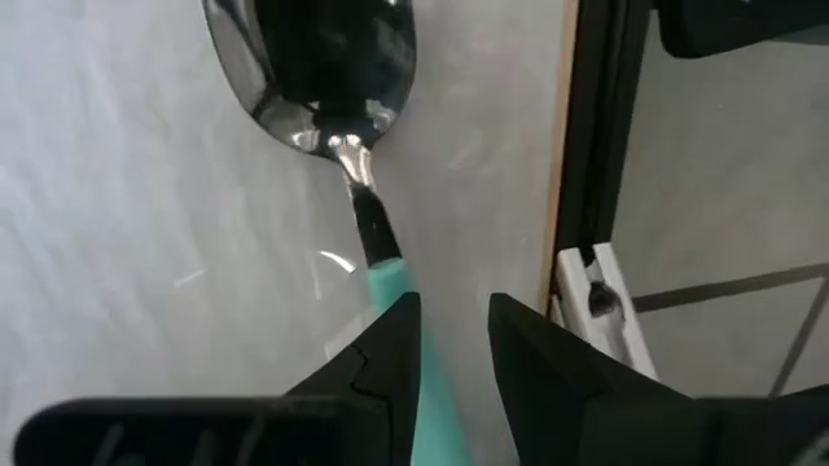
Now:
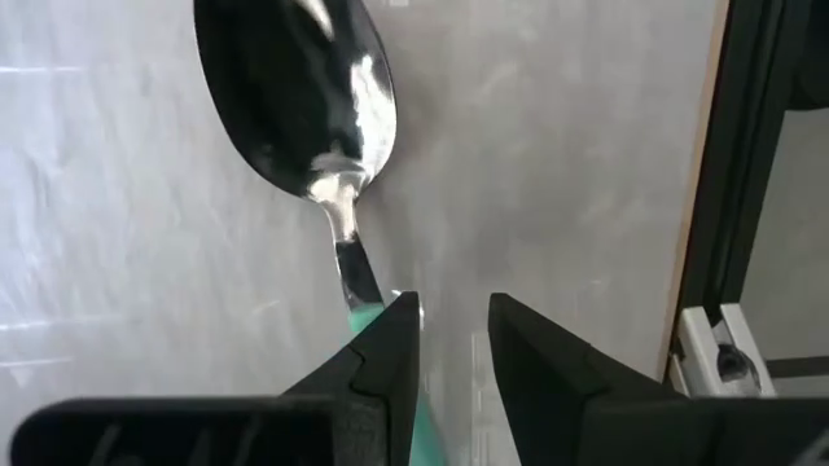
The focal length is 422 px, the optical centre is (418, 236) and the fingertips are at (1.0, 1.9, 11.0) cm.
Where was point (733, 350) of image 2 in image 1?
[604, 287]
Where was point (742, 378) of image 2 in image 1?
[611, 313]
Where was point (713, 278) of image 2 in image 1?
[586, 218]
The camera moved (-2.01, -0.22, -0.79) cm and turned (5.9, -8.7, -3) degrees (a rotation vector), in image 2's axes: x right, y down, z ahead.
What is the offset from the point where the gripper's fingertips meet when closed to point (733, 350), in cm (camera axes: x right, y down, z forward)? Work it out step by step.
Same point in image 1: (604, 287)
Lens distortion: small
Corrected for the turn = (604, 287) rotated by (-5.9, 8.7, 3) degrees = (687, 351)
Shift in x = 687 − 733 = -46 px
Pixels from centre = 687 − 418 = 269 px
Depth = (focal length × move right − pixels from centre × move ahead) / shift = (422 × (-2.01) − 269 × (-0.79)) / (-46) = (-848.22 − (-212.51)) / (-46) = -635.71 / (-46) = 13.8 cm
Right of the camera ≈ 10.5 cm
Down from the camera ≈ 3.8 cm
From the fingertips = (right, down, depth) − fingertips = (10.5, 3.8, 13.8) − (1.0, 1.9, 11.0) = (9.5, 1.9, 2.8) cm
Between the fingers? no
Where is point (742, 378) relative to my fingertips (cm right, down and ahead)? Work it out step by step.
Same point in image 1: (611, 313)
Lens distortion: too large to triangulate
Depth by eye ≈ 12.7 cm
Right of the camera ≈ 9.9 cm
Down from the camera ≈ 4.3 cm
From the fingertips = (right, down, depth) − fingertips = (9.9, 4.3, 12.7) − (1.0, 1.9, 11.0) = (8.9, 2.4, 1.7) cm
Between the fingers? no
